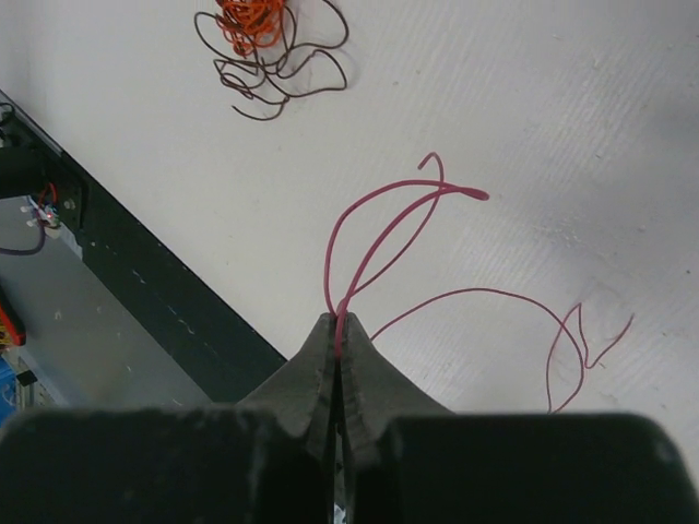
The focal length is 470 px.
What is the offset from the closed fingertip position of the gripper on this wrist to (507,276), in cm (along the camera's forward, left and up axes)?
(14.6, -10.2, 1.0)

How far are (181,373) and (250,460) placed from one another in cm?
56.8

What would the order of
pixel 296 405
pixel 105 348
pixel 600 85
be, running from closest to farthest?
1. pixel 296 405
2. pixel 600 85
3. pixel 105 348

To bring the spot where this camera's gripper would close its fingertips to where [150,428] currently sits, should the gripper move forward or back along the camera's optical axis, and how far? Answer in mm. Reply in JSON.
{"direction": "back", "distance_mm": 117}

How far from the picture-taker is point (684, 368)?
0.830 ft

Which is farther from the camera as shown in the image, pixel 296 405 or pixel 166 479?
pixel 296 405

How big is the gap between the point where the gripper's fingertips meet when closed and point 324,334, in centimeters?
2.8

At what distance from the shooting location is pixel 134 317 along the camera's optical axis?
577mm

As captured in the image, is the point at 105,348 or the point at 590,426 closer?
the point at 590,426

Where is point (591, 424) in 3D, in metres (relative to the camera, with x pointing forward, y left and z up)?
(0.033, -0.017, -0.011)

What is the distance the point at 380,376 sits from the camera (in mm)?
93

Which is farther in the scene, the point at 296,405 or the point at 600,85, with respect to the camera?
the point at 600,85

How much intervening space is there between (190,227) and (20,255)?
0.407 meters

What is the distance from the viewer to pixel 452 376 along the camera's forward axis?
0.338 meters

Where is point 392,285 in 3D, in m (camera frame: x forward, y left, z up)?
(0.346, -0.031, -0.017)

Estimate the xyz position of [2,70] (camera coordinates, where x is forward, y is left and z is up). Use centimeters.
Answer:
(60.3, 45.2, 24.9)

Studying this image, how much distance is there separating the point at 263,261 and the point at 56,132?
0.356 meters

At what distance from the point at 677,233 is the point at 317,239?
0.235 metres

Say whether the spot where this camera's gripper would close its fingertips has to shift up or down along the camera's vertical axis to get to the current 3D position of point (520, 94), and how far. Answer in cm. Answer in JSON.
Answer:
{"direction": "up", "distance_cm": 11.2}

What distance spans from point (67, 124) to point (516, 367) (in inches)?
21.71

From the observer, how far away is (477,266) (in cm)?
30.4

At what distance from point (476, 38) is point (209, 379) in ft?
1.406

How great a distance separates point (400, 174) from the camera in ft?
1.043

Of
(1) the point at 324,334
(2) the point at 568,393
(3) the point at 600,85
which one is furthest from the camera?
(2) the point at 568,393

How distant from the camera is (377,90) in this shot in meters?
0.311

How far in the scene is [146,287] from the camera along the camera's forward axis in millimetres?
542

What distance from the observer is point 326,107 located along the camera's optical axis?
0.337m
